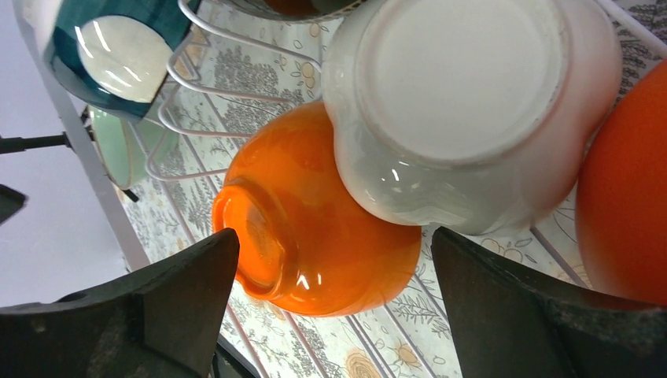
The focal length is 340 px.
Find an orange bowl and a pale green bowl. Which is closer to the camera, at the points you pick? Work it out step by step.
Orange bowl: at (327, 259), depth ≈ 13.1 cm
Pale green bowl: at (112, 127), depth ≈ 38.4 cm
Compare the depths: 13.1 < 38.4
Closer to the camera: orange bowl
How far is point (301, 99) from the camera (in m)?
0.228
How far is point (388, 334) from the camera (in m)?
0.227
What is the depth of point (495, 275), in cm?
9.0
